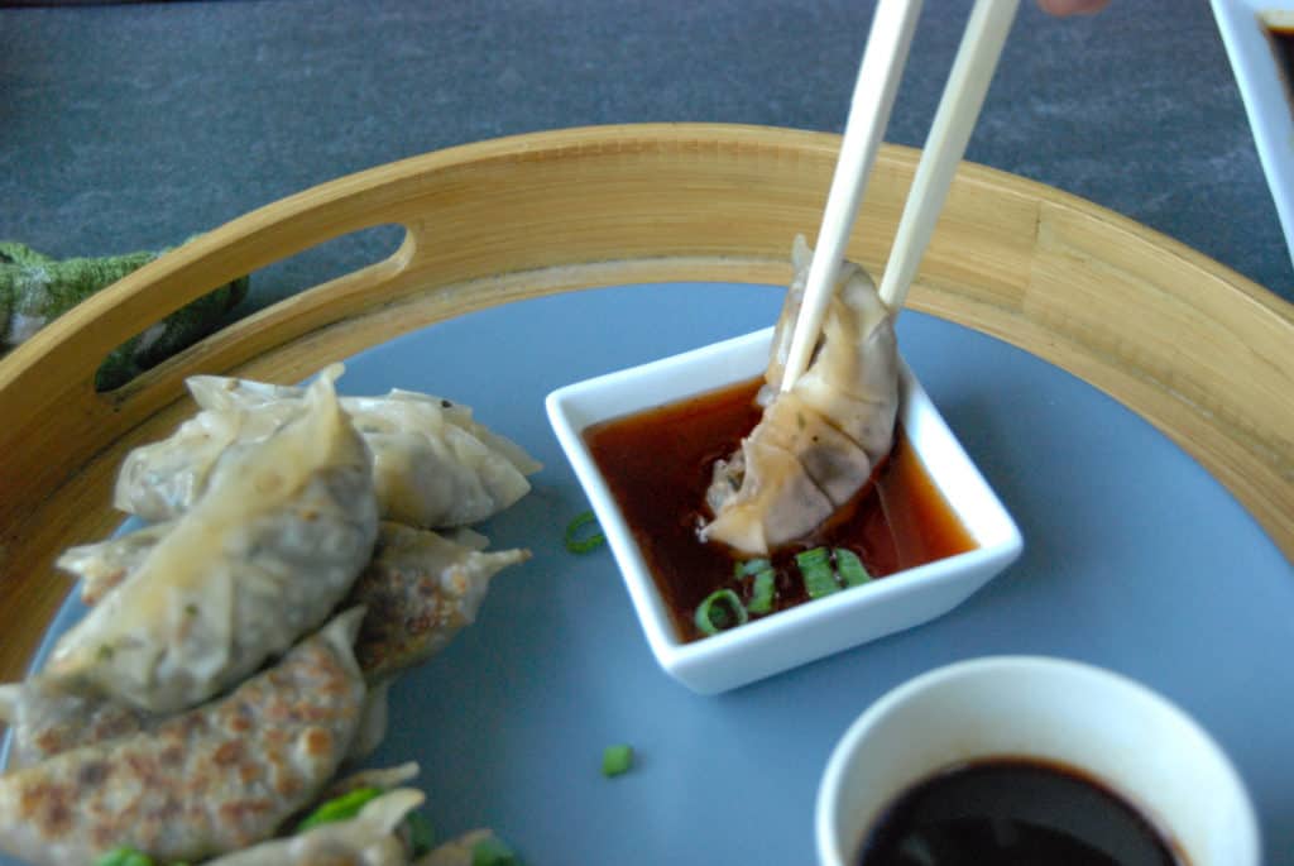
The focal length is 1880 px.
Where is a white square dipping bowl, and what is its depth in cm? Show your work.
Pixel: (813, 615)
Endpoints: (549, 417), (972, 592)
Size in pixels = √((972 - 549)² + (592 - 417)²) = 458 px
Actual size ≈ 8.8 cm
Distance from the camera = focal length · actual size / size in pixels = 1880 · 8.8 / 458 = 36.1 cm
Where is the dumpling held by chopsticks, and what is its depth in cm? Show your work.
Pixel: (811, 421)
Endpoints: (749, 553), (873, 283)
Size in pixels = √((873 - 749)² + (553 - 283)²) = 297 px
Actual size ≈ 5.9 cm
Distance from the camera = focal length · actual size / size in pixels = 1880 · 5.9 / 297 = 37.3 cm
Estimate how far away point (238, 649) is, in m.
0.33
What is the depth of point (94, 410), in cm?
42.4
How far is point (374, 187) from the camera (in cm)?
44.0
